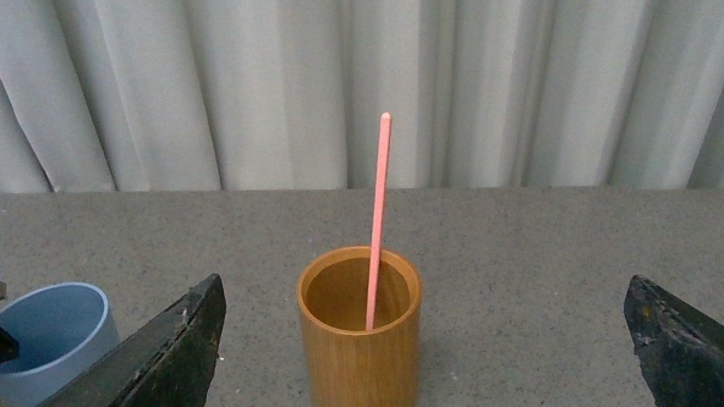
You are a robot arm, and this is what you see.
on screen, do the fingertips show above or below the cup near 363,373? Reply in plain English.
The fingertips appear above the cup near 363,373 in the image.

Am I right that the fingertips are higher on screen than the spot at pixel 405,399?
Yes.

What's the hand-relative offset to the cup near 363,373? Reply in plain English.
Shift 1.6 centimetres left, 18.3 centimetres down and 12.2 centimetres forward.

